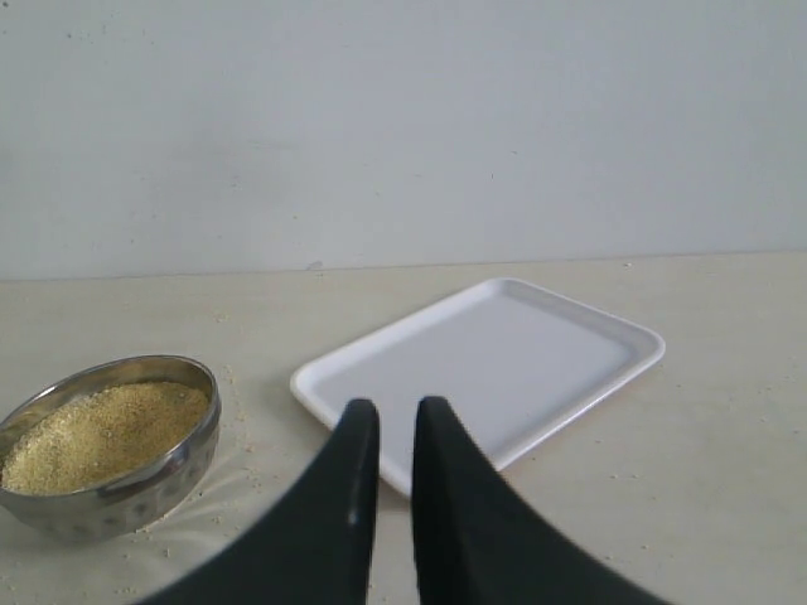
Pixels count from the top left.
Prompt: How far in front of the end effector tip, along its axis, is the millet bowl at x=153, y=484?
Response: Approximately 19.1 centimeters

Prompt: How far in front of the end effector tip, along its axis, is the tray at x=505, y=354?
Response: Approximately 36.3 centimeters

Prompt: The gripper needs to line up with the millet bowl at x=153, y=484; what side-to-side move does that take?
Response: 13.7 centimeters left

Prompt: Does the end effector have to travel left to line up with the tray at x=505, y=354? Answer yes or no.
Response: No

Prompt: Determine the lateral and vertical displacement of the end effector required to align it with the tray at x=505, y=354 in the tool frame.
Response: 9.2 centimeters right / 17.2 centimeters down

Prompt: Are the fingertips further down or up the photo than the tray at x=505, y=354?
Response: Down

